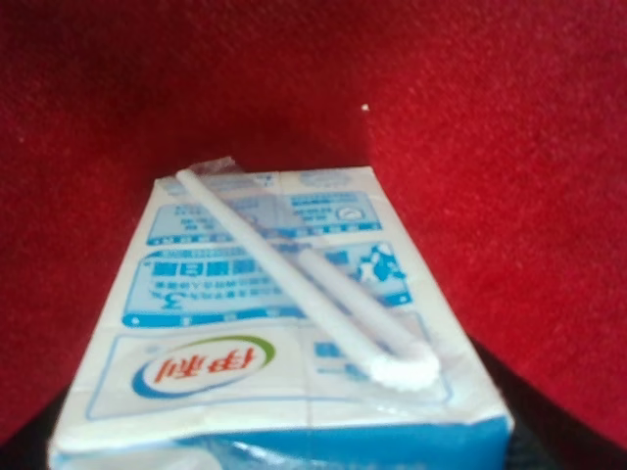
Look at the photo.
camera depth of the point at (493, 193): 18.9 cm
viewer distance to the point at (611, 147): 18.7 cm
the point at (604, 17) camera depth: 16.9 cm
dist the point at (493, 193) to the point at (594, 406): 10.2 cm
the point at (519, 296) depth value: 20.6 cm
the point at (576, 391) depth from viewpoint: 22.7 cm
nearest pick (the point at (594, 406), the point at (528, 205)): the point at (528, 205)
